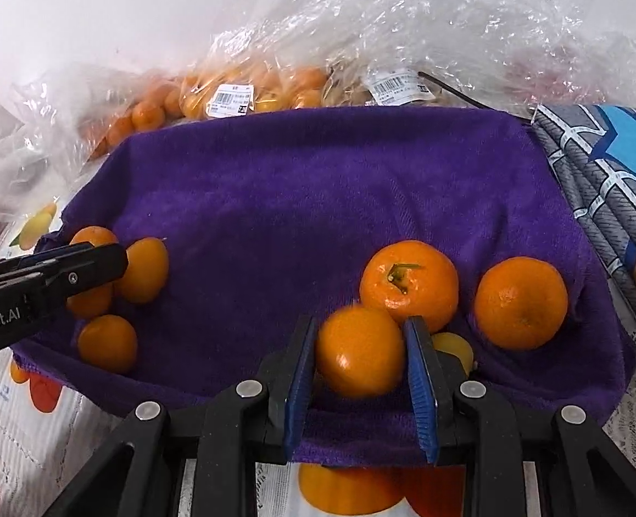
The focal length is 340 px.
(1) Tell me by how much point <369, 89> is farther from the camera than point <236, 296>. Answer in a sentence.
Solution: Along the optical axis, point <369, 89> lies beyond point <236, 296> by 3 in.
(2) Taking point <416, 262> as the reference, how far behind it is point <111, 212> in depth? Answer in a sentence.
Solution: Subtracting the depth of point <416, 262> from that of point <111, 212> gives 4 in.
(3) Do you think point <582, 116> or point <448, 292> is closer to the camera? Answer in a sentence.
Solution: Between point <582, 116> and point <448, 292>, the lens is nearest to point <448, 292>.
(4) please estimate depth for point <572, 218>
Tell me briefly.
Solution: Along the camera's viewing axis, point <572, 218> is 5 in out.
